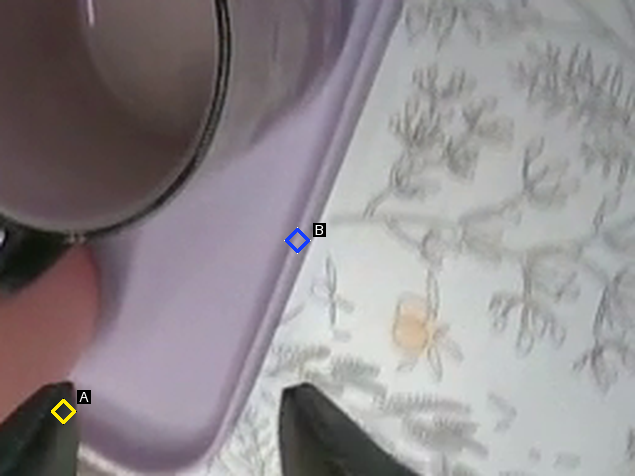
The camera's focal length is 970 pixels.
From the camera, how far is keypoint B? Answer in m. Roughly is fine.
0.28

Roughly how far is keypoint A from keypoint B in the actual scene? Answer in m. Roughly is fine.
0.16

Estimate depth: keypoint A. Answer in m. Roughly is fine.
0.12

